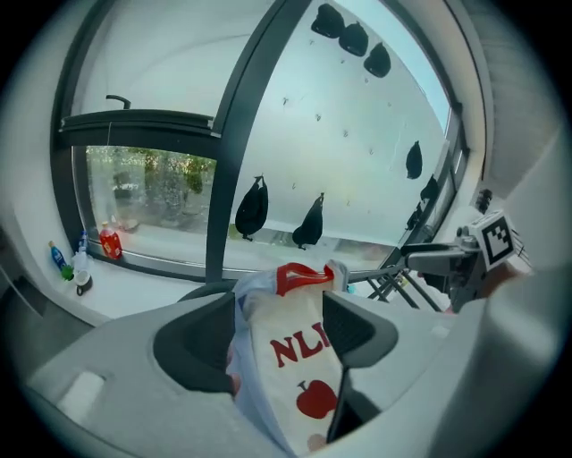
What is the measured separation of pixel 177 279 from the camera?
23.47 inches

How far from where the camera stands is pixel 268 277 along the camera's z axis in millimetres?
235

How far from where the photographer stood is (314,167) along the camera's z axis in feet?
1.837

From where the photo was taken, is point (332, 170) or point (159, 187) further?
point (332, 170)

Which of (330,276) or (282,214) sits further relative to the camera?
(282,214)

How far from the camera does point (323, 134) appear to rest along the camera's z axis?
490 millimetres

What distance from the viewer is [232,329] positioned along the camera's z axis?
0.078 m

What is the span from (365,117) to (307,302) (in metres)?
0.799

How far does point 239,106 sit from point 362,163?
62.0 centimetres

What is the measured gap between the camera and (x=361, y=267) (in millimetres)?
1240

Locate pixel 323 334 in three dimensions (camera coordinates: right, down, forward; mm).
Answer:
(71, 182, 190)

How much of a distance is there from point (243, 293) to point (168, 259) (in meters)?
0.705

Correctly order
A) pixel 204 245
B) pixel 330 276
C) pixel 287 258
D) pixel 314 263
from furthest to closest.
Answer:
pixel 314 263, pixel 287 258, pixel 204 245, pixel 330 276

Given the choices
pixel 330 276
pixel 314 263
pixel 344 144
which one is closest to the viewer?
pixel 330 276

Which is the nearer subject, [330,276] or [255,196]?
[330,276]

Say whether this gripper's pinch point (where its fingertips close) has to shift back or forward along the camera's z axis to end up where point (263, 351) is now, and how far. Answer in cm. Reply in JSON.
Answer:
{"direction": "forward", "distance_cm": 4.5}

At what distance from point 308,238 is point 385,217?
693mm

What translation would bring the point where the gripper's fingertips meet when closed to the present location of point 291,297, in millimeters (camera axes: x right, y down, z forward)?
(12, 78, 127)

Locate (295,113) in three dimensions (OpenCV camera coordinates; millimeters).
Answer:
(54, -440, 425)

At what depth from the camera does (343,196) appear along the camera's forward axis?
0.679m

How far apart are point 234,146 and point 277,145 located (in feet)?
0.625

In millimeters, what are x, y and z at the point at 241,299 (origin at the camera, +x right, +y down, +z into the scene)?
(-67, 122, 209)

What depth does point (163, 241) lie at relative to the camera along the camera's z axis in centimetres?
56.3

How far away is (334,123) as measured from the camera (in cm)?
47.3

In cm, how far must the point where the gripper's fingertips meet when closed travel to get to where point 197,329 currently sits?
7.8

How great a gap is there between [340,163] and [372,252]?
984 millimetres

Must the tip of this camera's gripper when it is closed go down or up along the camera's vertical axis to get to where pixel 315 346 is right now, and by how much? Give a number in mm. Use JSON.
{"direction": "down", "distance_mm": 140}
